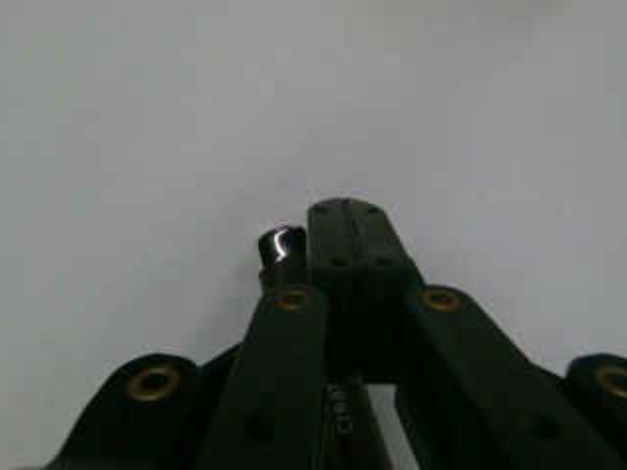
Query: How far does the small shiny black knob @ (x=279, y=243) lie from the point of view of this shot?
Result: 12 centimetres, roughly.
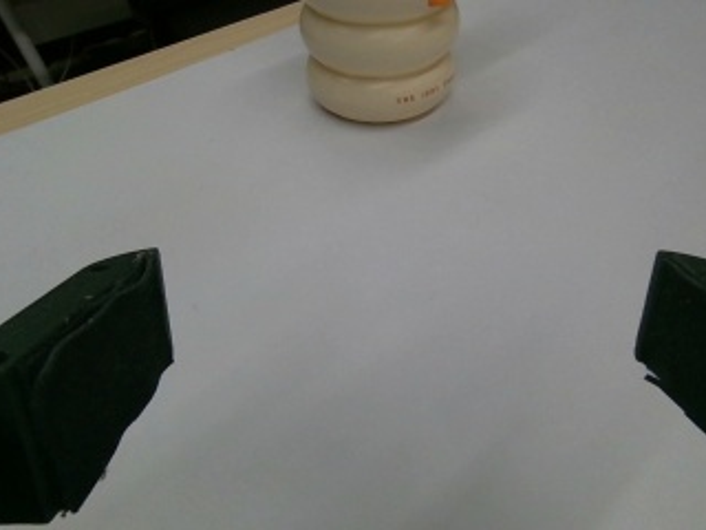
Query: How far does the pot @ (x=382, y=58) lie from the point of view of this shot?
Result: 28 centimetres, roughly.
